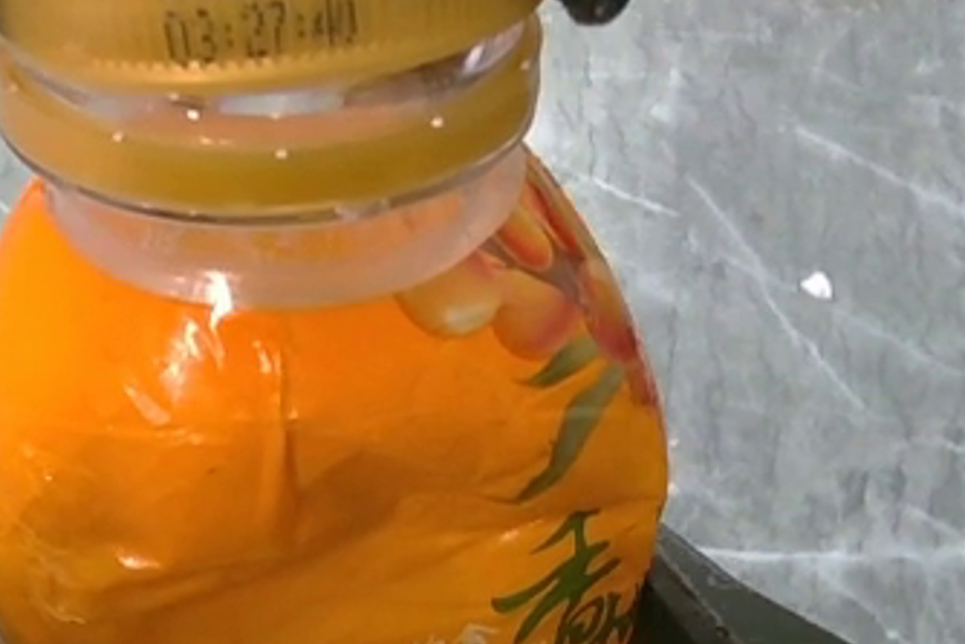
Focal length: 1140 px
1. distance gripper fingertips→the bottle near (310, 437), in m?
~0.067 m
